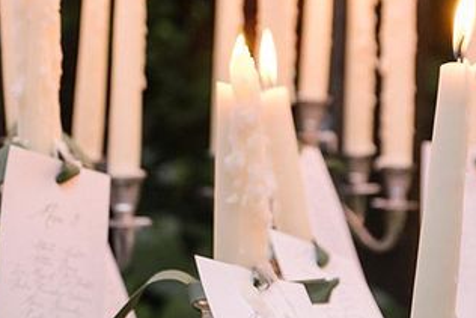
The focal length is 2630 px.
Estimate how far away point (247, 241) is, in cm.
144.8
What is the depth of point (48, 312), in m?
1.491
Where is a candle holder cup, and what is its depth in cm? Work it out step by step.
Pixel: (125, 214)
Opposite edges: (122, 269), (127, 175)
Size in pixels = sqrt((127 - 122)^2 + (269 - 175)^2) = 94 px
Physical size ≈ 5.9 cm
Distance = focal length * physical size / size in pixels = 2630 * 5.9 / 94 = 165.1 cm
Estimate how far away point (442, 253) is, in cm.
128.1
